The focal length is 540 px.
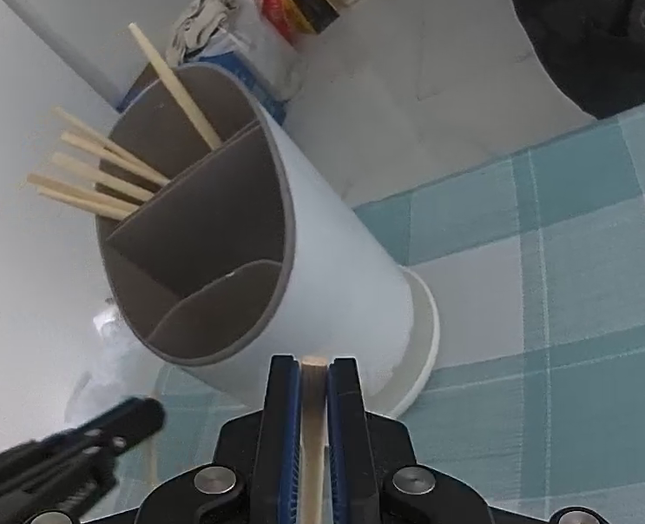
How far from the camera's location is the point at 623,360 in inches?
7.93

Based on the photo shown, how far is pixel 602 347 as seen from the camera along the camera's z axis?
21.2cm

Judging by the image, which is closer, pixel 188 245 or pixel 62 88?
pixel 188 245

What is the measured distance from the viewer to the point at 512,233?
0.28m

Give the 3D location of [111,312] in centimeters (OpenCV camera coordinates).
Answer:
(-47.6, 11.8, 114.5)

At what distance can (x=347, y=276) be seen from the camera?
0.22m

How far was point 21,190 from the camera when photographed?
42.63 inches

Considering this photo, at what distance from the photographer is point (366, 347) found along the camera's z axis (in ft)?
0.75

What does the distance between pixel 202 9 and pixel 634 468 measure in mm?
1502

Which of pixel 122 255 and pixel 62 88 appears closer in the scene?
pixel 122 255

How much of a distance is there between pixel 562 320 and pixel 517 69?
96.2 cm

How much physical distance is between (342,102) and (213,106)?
123.6 centimetres

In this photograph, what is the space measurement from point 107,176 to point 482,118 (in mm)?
917

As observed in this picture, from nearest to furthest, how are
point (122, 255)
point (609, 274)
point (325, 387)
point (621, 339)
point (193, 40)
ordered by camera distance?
point (325, 387) < point (621, 339) < point (609, 274) < point (122, 255) < point (193, 40)

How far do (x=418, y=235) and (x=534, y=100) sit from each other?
0.78 m

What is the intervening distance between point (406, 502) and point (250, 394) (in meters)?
0.16

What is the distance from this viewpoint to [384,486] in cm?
7.9

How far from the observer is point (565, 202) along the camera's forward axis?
0.889 ft

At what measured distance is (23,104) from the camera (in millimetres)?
1120

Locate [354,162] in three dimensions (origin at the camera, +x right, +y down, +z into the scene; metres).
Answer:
(0.074, -0.226, 1.204)

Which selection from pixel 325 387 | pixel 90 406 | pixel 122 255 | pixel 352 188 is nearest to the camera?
pixel 325 387

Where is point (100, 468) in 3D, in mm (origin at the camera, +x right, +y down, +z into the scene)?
(-86, 81, 185)
